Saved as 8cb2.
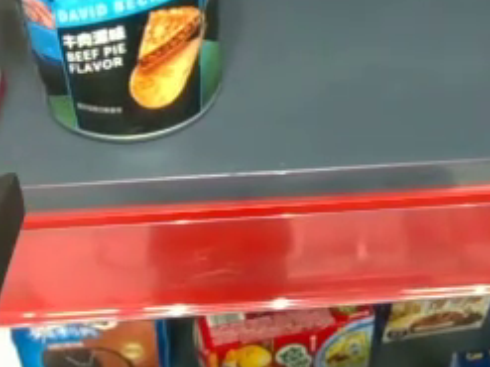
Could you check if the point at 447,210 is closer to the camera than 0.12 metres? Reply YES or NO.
NO
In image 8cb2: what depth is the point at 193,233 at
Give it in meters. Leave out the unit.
0.215
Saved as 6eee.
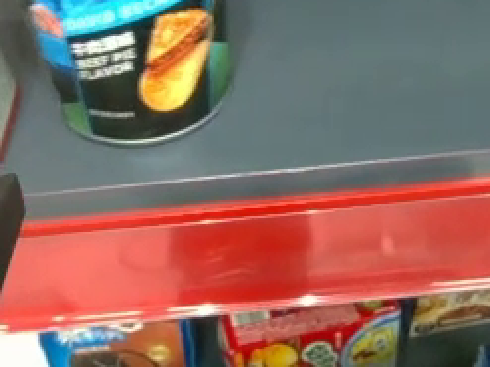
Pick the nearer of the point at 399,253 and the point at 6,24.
point at 399,253
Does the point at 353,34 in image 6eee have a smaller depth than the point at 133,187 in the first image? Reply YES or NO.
NO
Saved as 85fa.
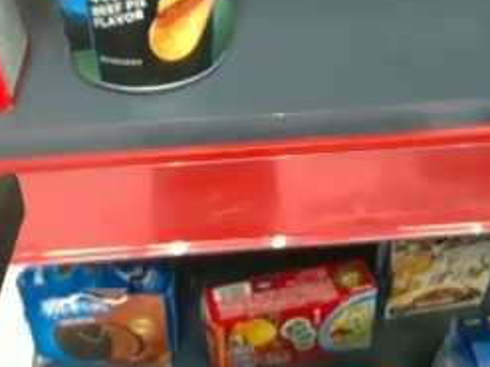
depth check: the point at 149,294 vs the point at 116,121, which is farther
point at 149,294
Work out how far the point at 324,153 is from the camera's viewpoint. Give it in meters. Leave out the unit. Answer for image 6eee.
0.221
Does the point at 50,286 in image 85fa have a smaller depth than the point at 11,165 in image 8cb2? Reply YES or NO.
NO
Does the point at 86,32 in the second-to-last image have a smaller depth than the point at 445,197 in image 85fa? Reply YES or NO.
YES
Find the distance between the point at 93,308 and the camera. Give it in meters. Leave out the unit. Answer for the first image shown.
0.220
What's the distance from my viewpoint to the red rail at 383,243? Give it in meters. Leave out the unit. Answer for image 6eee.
0.220
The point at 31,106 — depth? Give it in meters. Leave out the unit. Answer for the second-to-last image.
0.248
